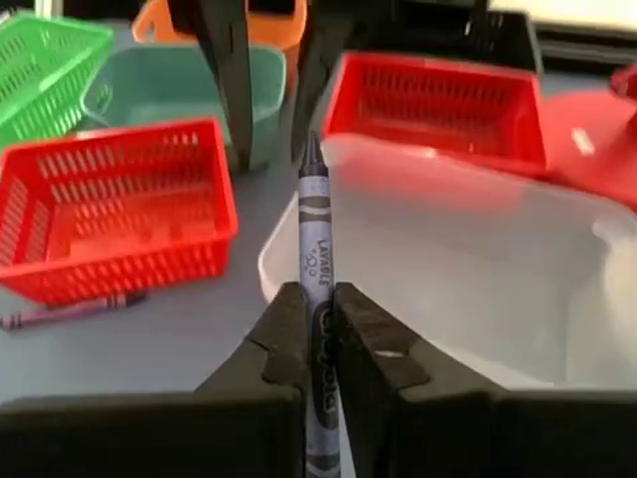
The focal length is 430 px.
### How far is point (244, 259) from me, looking through this camera?
30.4 cm

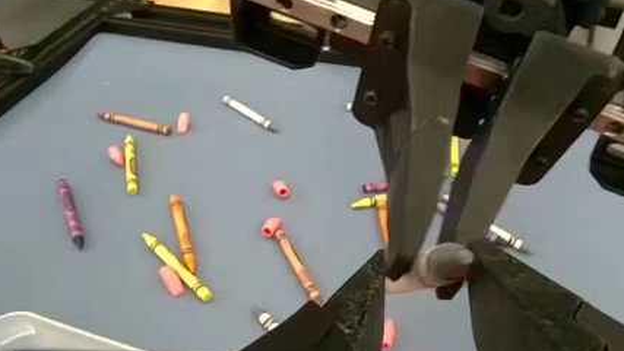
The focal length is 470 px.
### How far is point (509, 148) from me, looking through this camera?
12.4 cm

